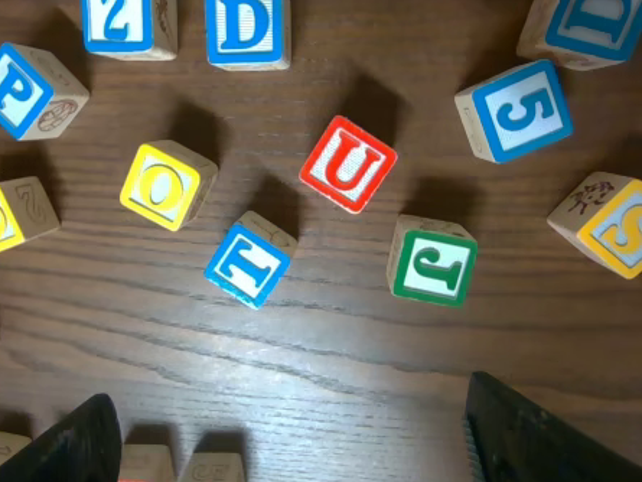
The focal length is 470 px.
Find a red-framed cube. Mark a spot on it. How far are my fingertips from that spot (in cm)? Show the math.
Where the fingertips would meet: at (275, 420), depth ≈ 9.5 cm
Red-framed cube: at (349, 163), depth ≈ 18.9 cm
Forward = object depth - fingertip depth = 18.9 - 9.5 = 9.4 cm
Right of the fingertips ≈ 3.0 cm
Down from the fingertips ≈ -6.9 cm
Straight-line distance = √(forward² + right² + down²) = √(9.4² + 3.0² + (-6.9)²) = 12.0 cm
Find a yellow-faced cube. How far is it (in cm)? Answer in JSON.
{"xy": [3, 215], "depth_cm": 21.7}
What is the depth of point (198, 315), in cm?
25.0
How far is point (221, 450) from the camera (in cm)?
27.2
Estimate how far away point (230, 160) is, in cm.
22.5
